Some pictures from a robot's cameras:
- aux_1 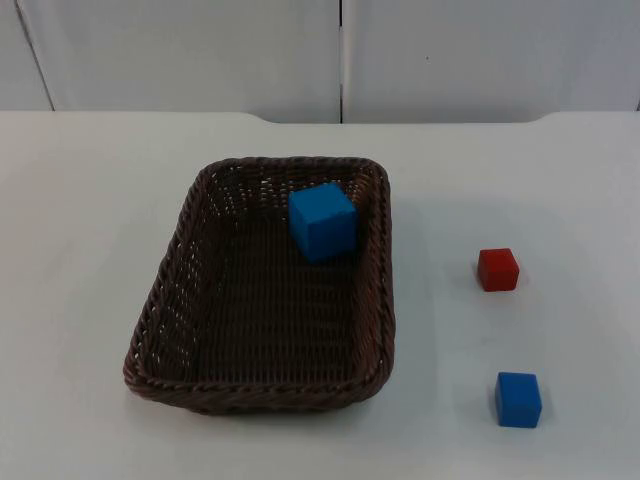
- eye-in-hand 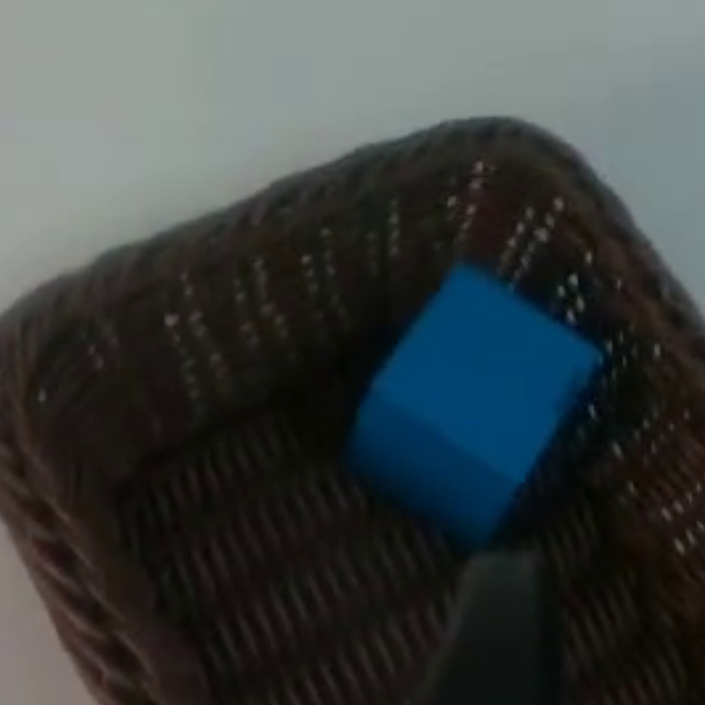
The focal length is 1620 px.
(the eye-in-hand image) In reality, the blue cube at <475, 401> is 49 millimeters wide.
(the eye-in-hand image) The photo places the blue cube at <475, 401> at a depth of 433 millimeters.
